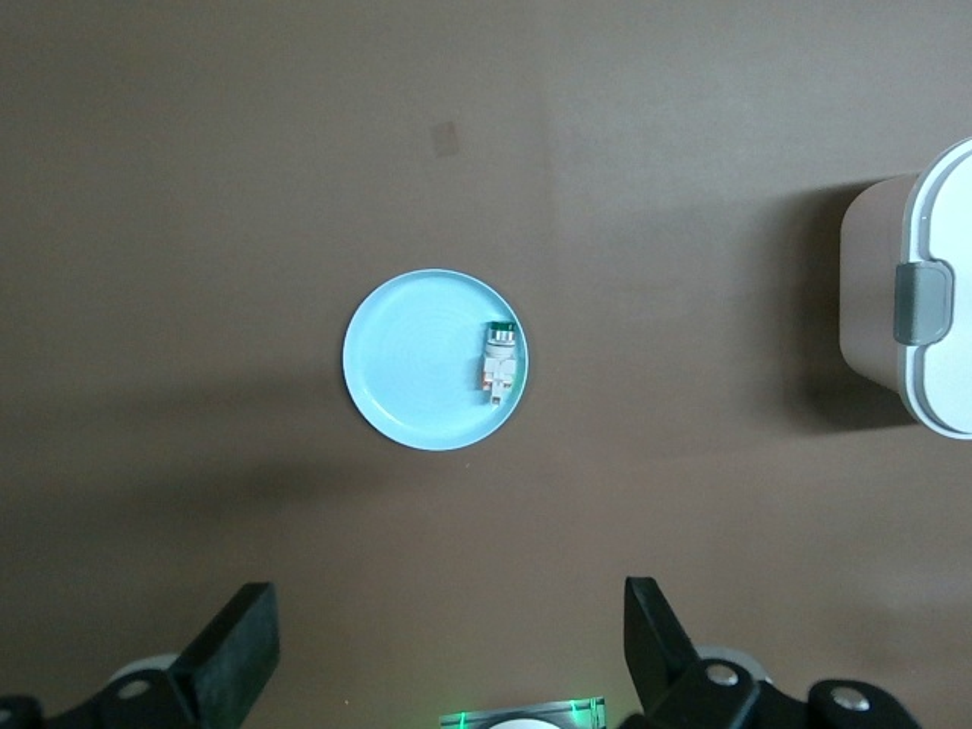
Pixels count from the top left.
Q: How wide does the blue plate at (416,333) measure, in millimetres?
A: 184 millimetres
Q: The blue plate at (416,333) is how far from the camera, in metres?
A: 0.59 metres
